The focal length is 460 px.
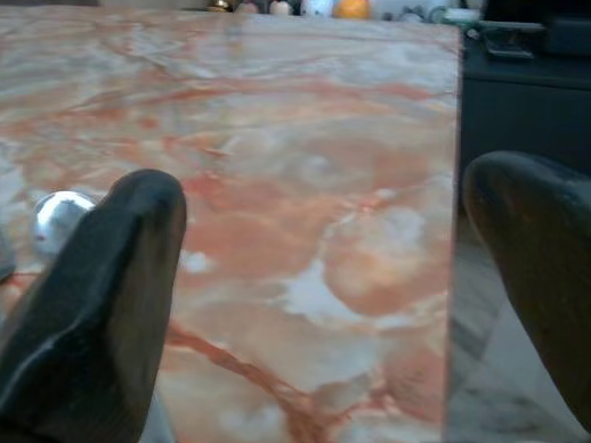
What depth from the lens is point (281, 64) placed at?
0.57 m

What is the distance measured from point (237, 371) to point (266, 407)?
0.068ft

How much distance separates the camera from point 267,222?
0.28 m

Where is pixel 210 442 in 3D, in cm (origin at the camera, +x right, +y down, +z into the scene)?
(-3.1, 8.1, 17.1)

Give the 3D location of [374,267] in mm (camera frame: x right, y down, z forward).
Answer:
(43, 24, 253)

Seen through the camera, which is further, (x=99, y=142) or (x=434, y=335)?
(x=99, y=142)

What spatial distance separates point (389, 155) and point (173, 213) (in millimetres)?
291

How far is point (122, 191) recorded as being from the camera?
8.4 cm

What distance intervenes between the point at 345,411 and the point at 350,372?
0.061ft

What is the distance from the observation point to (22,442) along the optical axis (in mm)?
56

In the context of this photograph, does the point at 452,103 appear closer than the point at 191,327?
No

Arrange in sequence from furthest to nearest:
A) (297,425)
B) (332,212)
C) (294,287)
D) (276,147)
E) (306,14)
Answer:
(306,14), (276,147), (332,212), (294,287), (297,425)

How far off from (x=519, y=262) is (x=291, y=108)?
37.9 cm

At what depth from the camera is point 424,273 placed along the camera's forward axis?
24.9 cm

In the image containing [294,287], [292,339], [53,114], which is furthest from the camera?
[53,114]

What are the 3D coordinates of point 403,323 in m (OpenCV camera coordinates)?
(0.050, 0.048, 0.220)

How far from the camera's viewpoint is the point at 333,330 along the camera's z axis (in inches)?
8.49

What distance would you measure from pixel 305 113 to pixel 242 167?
121 mm

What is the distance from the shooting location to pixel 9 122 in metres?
0.42

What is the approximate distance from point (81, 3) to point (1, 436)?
122.8cm

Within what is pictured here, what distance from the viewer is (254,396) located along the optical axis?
187 mm

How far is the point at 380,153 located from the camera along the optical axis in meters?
0.37

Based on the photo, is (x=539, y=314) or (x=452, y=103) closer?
(x=539, y=314)
